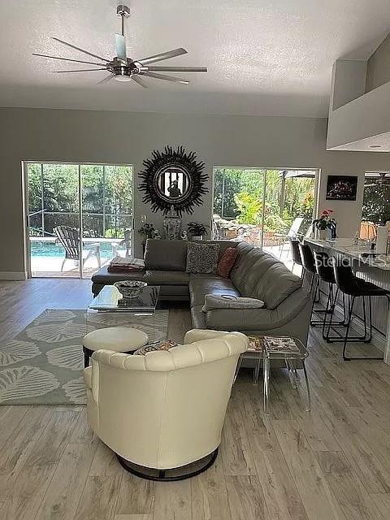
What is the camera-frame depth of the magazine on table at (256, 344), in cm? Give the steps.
Opposite edges: (255, 336), (255, 351)
True span across the view ≈ 11.8 cm
Apparent span = 351 − 336 = 15 px
Focal length ≈ 410 px
Depth = focal length × true span ÷ apparent span = 410 × 11.8 ÷ 15 = 322.5 cm
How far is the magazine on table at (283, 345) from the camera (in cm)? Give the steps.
Opposite edges: (263, 345), (297, 346)
True span across the view ≈ 25.4 cm
Apparent span = √((297 − 263)² + (346 − 345)²) = 34 px
Depth = focal length × true span ÷ apparent span = 410 × 25.4 ÷ 34 = 306.3 cm
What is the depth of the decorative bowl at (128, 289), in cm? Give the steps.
Opposite edges: (114, 285), (147, 284)
True span across the view ≈ 37.5 cm
Apparent span = √((147 − 114)² + (285 − 284)²) = 33 px
Depth = focal length × true span ÷ apparent span = 410 × 37.5 ÷ 33 = 465.9 cm
